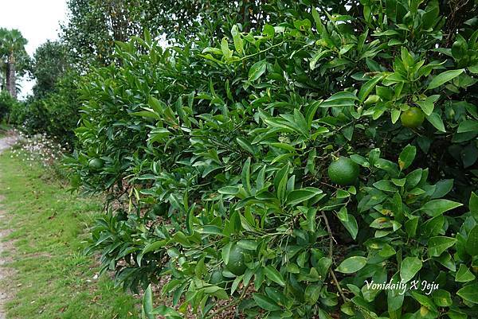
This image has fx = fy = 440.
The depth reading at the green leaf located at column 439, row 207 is 33.1 in.
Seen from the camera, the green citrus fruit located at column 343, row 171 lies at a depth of 34.5 in.
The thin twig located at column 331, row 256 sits 35.5 in from the camera.
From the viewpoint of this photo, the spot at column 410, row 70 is 33.3 in away.
